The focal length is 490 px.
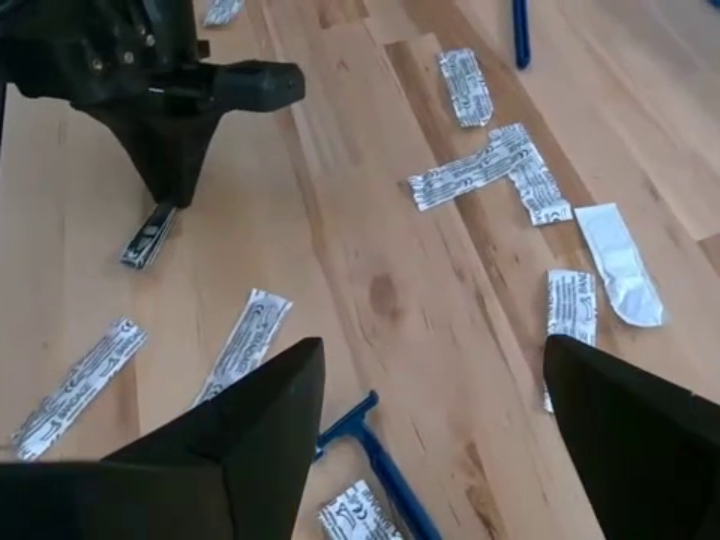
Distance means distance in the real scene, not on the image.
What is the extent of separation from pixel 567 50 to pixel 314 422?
39.2 cm

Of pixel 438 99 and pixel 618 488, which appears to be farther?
pixel 438 99

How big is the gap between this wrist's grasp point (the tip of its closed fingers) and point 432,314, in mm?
186

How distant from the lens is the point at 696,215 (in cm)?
29.9

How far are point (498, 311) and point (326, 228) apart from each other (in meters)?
0.125

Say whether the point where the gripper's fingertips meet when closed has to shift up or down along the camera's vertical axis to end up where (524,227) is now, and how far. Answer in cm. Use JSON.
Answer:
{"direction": "up", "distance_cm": 4.6}

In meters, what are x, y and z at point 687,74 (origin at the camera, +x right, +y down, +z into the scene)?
(0.252, -0.151, 0.353)

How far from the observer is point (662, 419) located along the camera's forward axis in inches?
2.54

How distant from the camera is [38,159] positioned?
391 millimetres

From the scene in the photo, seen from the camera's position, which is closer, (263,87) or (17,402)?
(263,87)

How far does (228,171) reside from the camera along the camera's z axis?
1.192 feet

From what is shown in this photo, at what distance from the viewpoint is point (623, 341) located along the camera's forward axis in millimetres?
269

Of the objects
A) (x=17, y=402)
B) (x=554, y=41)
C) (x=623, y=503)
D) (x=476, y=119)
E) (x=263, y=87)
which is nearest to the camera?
(x=623, y=503)

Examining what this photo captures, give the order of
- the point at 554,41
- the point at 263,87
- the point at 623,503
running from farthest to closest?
the point at 554,41 > the point at 263,87 > the point at 623,503

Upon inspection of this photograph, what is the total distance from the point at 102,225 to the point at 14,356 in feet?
0.325

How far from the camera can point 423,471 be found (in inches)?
9.97

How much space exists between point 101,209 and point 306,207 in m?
0.150

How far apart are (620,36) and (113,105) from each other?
37.9 cm

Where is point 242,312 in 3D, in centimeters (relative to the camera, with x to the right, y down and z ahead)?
(-7.2, 2.7, 30.9)

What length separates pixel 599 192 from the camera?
316 mm

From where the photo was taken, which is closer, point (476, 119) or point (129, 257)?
point (129, 257)

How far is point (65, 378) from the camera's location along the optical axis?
0.304 meters

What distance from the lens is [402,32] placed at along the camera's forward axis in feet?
1.349

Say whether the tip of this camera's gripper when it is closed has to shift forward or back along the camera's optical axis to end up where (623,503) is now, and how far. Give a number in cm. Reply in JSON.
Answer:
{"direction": "back", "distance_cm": 3.4}

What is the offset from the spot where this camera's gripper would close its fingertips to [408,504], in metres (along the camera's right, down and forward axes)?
(0.006, 0.099, 0.133)

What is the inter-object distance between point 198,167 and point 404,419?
0.216m

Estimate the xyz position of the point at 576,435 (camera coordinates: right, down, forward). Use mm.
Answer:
(41, 31, 89)
